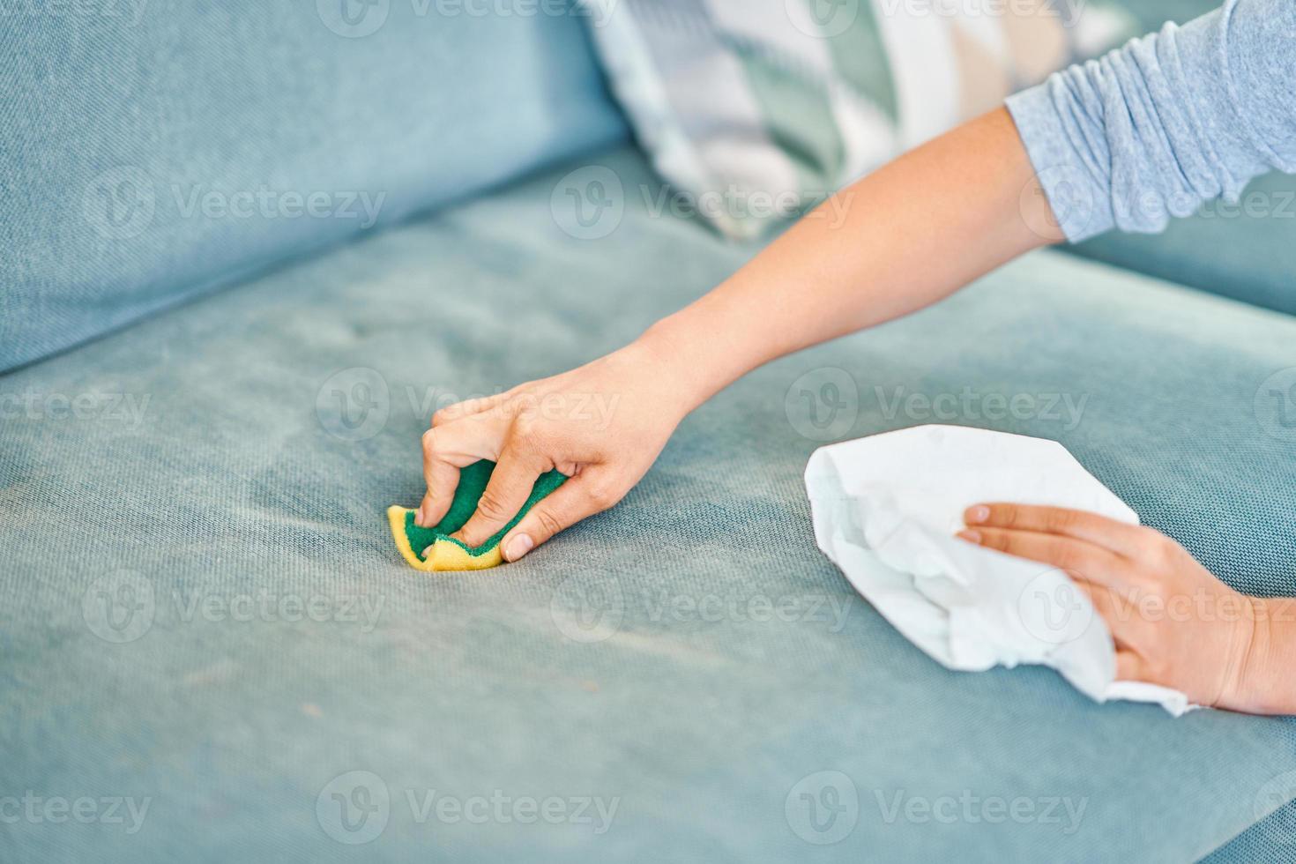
[request] what is distance of pixel [289, 311] to the camera
Use a full sentence.
[reply] The distance from the camera to pixel [289, 311] is 1144 mm.
[request] How far off is the green and yellow sponge at [460, 510] from the white cloth at [957, 577]? Use a full sentence.
[reply] The actual distance between the white cloth at [957, 577] and the green and yellow sponge at [460, 510] is close to 287 mm.
[request] distance from camera to the green and yellow sponge at [460, 510]? Use a full sentence.
[reply] Judging by eye, the green and yellow sponge at [460, 510] is 944 mm from the camera.
